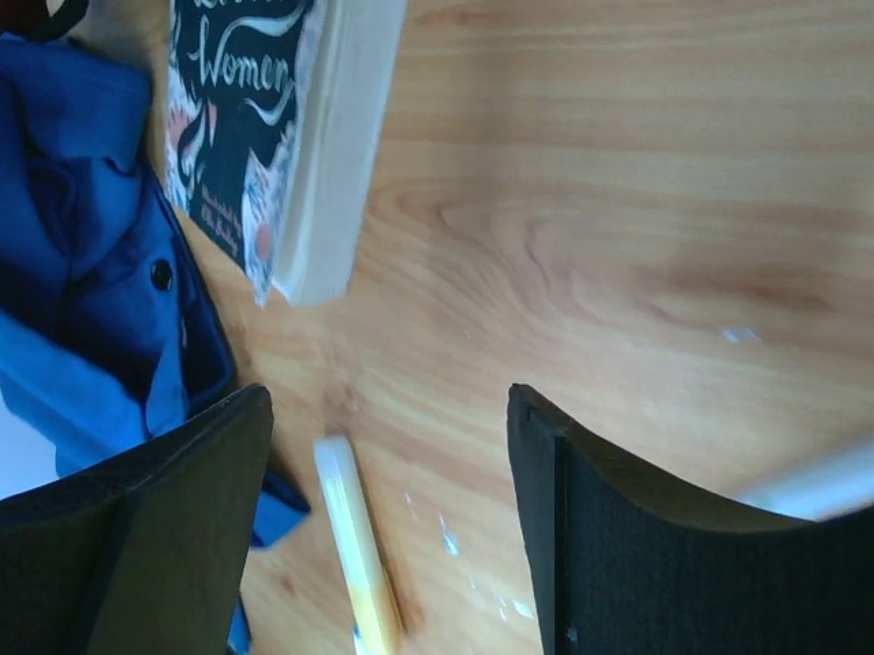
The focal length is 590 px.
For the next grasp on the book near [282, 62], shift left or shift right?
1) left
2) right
1
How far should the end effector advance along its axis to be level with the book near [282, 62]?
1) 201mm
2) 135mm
2
